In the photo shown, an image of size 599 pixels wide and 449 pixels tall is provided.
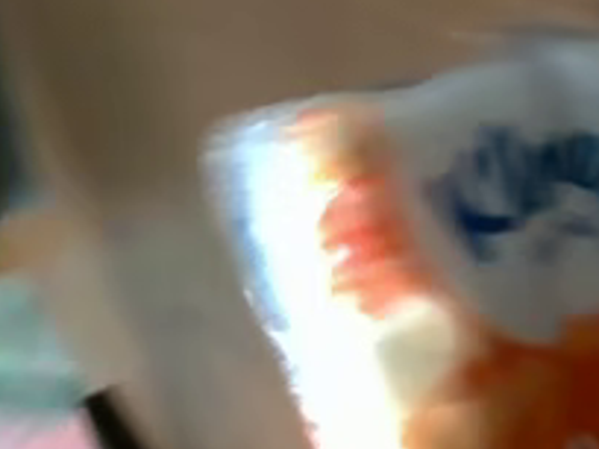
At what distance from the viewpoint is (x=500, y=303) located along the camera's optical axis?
0.08 m

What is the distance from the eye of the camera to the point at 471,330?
0.256ft

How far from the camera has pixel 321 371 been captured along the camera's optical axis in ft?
0.28

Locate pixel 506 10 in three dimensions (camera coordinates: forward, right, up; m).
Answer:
(0.126, 0.028, 0.029)

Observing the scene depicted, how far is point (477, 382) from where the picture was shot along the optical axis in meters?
0.08

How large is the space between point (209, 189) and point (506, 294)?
0.677 feet

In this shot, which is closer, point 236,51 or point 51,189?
point 236,51

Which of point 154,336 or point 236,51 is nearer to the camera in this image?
point 236,51

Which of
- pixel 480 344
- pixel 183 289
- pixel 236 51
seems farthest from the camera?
pixel 183 289

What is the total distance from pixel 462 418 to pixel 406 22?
0.284 ft

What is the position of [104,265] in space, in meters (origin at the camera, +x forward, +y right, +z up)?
(0.489, -0.092, -0.021)

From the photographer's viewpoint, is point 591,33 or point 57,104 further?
point 57,104

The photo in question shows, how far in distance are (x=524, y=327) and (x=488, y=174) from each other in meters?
0.01

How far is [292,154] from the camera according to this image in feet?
0.26

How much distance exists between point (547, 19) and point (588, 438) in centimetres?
5.8

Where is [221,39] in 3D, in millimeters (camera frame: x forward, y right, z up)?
(228, -17, 42)

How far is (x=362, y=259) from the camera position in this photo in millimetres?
79

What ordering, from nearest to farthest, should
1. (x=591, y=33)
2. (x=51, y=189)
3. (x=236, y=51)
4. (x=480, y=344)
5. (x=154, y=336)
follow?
(x=480, y=344), (x=591, y=33), (x=236, y=51), (x=154, y=336), (x=51, y=189)

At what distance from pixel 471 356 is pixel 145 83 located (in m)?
0.24

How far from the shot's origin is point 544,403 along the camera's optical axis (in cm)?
8.0

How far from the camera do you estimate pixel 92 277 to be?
20.85 inches

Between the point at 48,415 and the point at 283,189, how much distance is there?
3.411 feet

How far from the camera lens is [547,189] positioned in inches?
3.11
